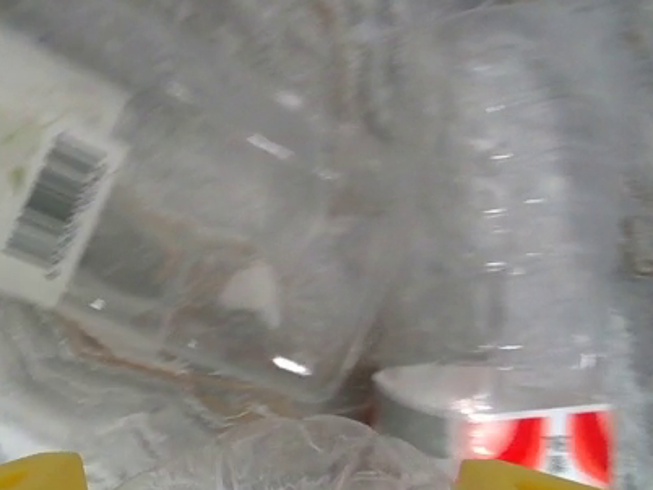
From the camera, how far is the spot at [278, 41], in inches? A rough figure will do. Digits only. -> 8
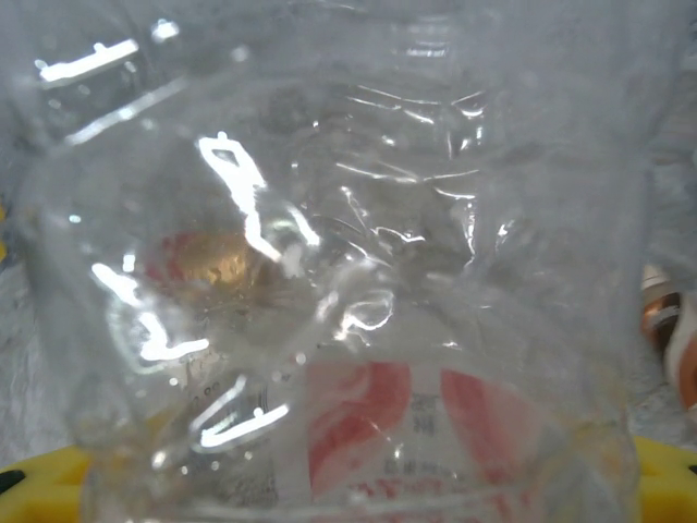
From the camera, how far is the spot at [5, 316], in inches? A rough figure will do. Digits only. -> 21
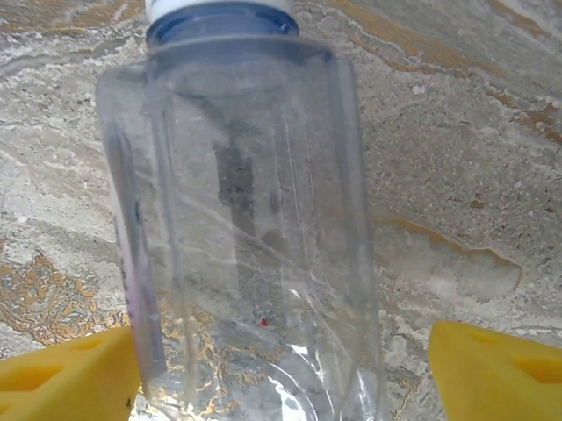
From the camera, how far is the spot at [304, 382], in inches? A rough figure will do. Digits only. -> 5
